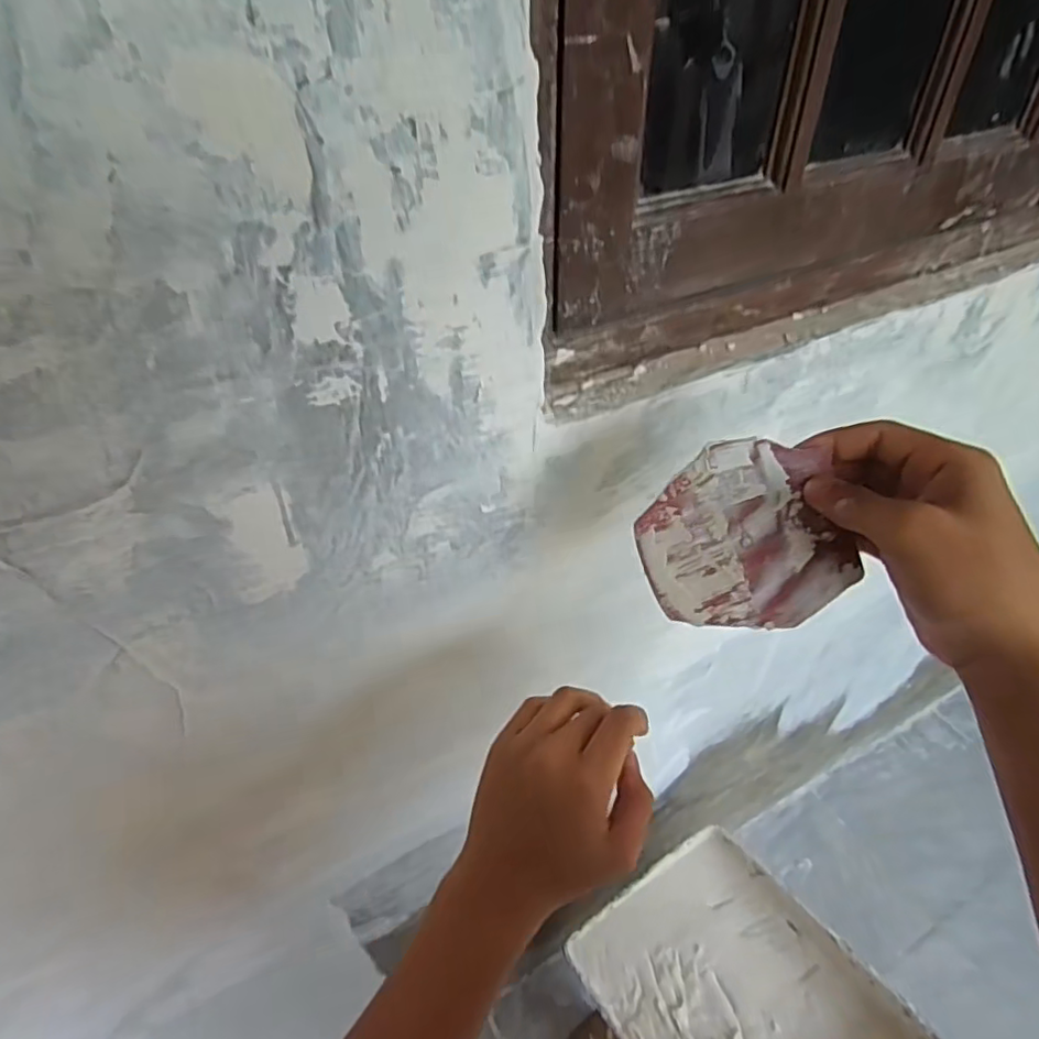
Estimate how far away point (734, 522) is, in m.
0.34
